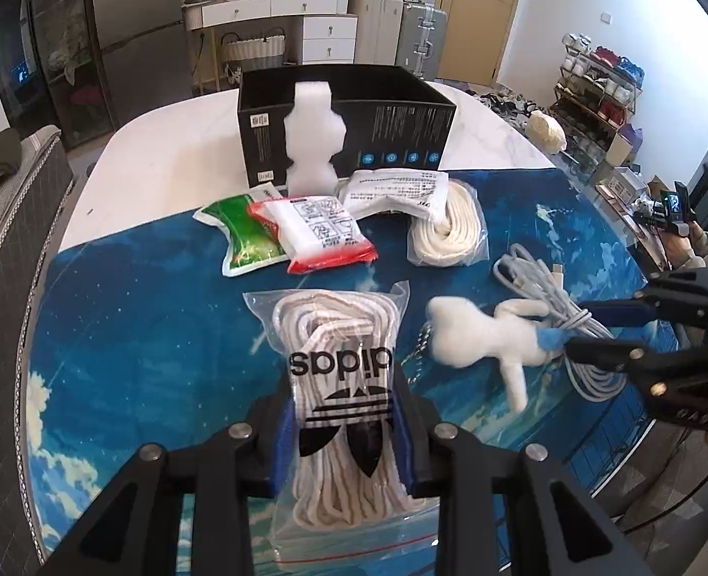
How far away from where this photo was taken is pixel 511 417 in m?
0.14

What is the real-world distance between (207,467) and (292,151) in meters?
0.18

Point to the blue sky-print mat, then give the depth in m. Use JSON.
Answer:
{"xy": [147, 311], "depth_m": 0.156}

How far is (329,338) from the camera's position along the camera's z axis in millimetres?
111

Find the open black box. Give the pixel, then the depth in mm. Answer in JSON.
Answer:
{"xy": [397, 127], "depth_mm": 207}

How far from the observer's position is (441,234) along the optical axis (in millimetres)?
186

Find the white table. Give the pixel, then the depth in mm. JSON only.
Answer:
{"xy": [157, 161], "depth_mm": 246}

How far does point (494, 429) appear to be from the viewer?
0.14 m

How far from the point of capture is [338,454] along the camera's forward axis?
0.319 ft

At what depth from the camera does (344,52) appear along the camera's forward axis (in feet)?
4.92

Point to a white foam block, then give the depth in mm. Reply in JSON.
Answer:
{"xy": [314, 137], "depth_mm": 171}

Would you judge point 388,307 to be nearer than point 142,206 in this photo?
Yes

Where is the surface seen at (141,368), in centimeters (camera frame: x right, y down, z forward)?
(-11.8, 4.5, 13.6)

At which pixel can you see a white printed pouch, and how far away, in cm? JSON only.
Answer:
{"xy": [397, 191], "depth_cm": 19.9}

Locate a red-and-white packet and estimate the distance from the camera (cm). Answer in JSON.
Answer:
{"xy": [322, 231], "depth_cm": 16.8}

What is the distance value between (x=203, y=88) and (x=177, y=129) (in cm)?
184.3

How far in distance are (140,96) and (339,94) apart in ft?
5.65

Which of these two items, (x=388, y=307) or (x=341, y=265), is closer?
(x=388, y=307)

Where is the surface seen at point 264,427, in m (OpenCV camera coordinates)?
(-0.025, 0.040, 0.078)

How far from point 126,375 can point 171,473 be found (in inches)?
4.30

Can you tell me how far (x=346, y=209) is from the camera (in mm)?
196

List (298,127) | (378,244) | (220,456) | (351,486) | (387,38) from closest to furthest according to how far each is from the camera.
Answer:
(220,456)
(351,486)
(298,127)
(378,244)
(387,38)

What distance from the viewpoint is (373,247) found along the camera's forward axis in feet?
0.60
